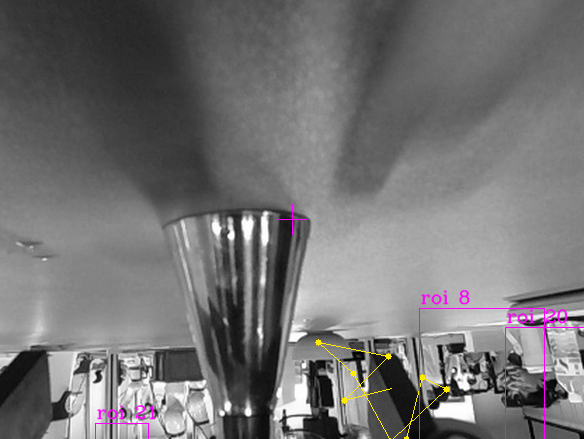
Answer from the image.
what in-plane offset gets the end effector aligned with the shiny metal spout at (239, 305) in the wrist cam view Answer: right 9 mm and up 33 mm
